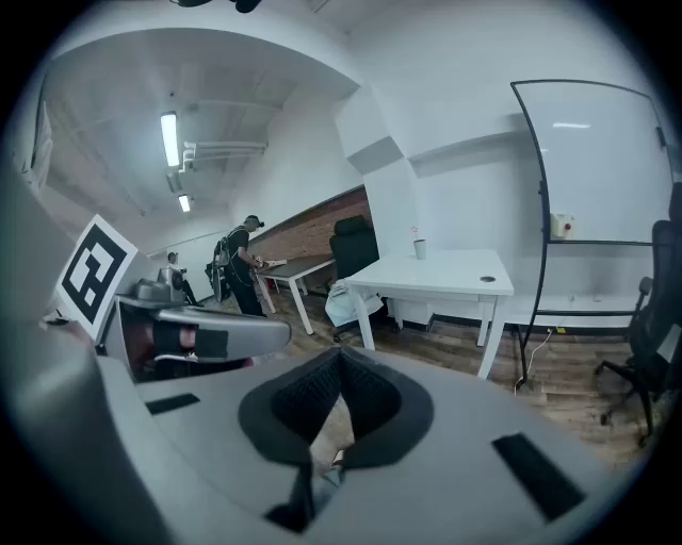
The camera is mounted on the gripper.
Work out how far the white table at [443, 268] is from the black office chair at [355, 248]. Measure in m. 0.943 m
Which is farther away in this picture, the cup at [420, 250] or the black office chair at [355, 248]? the black office chair
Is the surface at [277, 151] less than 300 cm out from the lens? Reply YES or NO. YES
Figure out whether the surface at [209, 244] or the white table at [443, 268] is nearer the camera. the white table at [443, 268]
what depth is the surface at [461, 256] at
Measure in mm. 832 mm
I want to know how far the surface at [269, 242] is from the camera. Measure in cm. 342.6 cm
